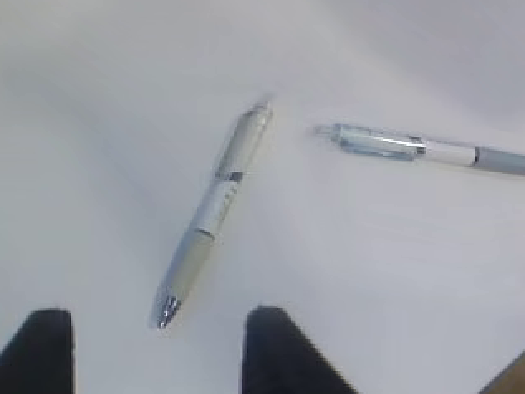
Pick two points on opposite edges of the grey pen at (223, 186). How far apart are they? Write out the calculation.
Real size ≈ 14.1 cm
Edge pixels: (159, 324), (264, 101)
Apparent size = √((264 − 159)² + (324 − 101)²) = 246 px
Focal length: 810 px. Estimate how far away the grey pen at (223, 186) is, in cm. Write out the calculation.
Depth = focal length × real size / apparent size = 810 × 14.1 / 246 = 46.4 cm
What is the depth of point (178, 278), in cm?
42.0
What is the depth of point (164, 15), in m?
0.48
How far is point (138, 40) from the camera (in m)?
0.47
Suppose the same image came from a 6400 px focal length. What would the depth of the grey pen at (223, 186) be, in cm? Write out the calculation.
Depth = focal length × real size / apparent size = 6400 × 14.1 / 246 = 366.8 cm
